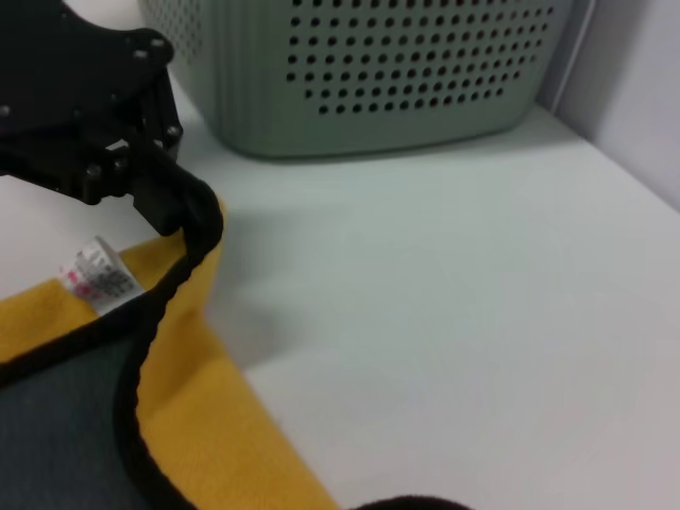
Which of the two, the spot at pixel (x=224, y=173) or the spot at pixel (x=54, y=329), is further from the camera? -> The spot at pixel (x=224, y=173)
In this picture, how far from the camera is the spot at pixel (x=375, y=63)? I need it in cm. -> 42.8 centimetres
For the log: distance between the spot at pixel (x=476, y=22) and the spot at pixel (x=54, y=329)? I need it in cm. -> 32.2 centimetres
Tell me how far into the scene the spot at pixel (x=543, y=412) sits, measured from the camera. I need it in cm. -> 32.3 centimetres
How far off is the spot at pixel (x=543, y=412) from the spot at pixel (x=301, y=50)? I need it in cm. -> 25.1 centimetres
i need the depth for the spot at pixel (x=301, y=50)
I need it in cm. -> 39.6 centimetres
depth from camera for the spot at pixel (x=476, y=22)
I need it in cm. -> 43.5 centimetres
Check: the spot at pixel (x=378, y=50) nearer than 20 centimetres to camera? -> No
